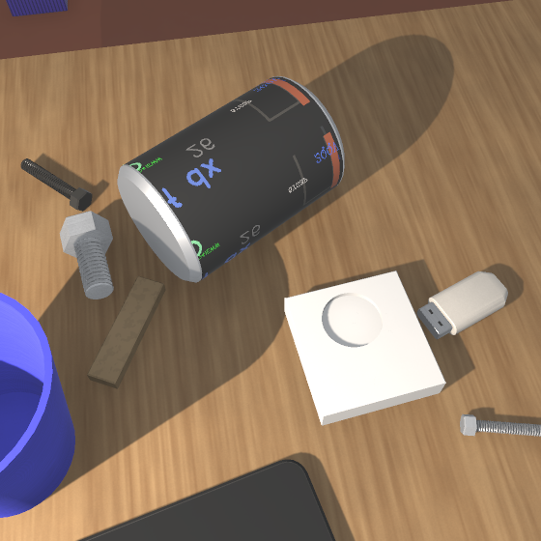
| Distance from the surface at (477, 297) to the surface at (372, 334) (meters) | 0.06 |
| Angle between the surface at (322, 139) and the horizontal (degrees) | 48 |
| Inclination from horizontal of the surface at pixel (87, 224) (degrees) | 0 |
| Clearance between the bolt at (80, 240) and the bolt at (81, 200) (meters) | 0.02 |
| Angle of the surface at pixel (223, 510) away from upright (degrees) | 90 |
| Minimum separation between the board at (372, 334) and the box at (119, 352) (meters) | 0.07 |
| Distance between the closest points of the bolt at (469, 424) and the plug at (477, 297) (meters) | 0.04 |
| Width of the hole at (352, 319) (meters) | 0.03 |
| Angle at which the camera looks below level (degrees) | 59 |
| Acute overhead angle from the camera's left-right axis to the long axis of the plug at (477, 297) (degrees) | 30 |
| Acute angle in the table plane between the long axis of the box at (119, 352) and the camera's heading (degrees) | 19 |
